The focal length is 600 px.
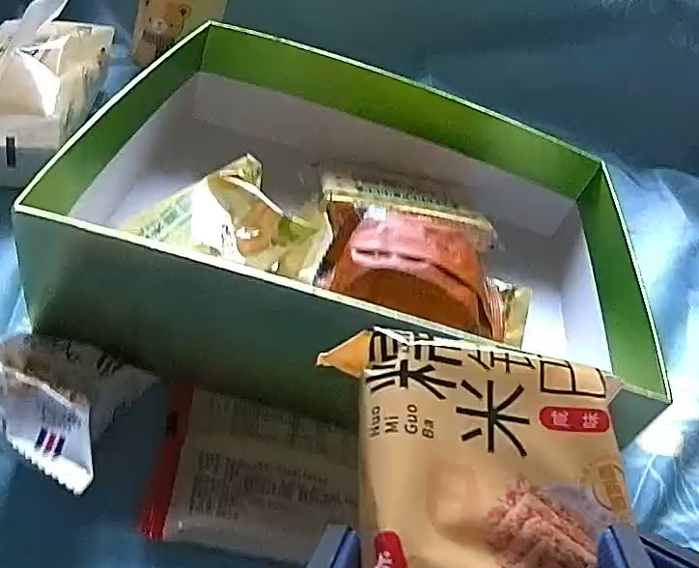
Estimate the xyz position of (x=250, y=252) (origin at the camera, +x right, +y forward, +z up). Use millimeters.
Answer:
(-42, 248, 14)

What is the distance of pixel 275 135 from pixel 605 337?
0.237 metres

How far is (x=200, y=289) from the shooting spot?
0.659 feet

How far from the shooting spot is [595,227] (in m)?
0.331

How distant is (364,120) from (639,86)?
1.160ft

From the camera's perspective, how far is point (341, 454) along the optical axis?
0.753ft

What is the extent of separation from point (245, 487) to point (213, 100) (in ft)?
0.826

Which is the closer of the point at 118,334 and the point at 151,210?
the point at 118,334

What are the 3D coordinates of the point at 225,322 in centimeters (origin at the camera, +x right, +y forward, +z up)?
(-4.5, 21.0, -1.2)

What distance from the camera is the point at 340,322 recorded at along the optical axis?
7.93 inches

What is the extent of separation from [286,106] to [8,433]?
0.257m

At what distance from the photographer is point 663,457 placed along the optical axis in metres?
0.266

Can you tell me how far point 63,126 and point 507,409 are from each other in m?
0.274

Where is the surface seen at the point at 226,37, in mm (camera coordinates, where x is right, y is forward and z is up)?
(-81, 335, 150)

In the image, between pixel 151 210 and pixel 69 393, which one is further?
pixel 151 210

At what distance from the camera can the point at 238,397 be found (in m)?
0.238

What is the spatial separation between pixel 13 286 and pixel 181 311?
10.7 centimetres

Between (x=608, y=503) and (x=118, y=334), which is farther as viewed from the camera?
(x=118, y=334)

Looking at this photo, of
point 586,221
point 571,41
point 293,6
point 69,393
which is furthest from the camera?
point 571,41

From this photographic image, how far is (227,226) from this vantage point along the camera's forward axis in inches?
9.99

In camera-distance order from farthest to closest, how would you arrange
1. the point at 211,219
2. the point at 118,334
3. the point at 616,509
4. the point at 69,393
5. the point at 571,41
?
the point at 571,41 > the point at 211,219 > the point at 118,334 > the point at 69,393 > the point at 616,509

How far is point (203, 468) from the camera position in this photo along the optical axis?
0.206 metres

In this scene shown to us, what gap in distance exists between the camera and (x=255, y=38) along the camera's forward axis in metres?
0.334
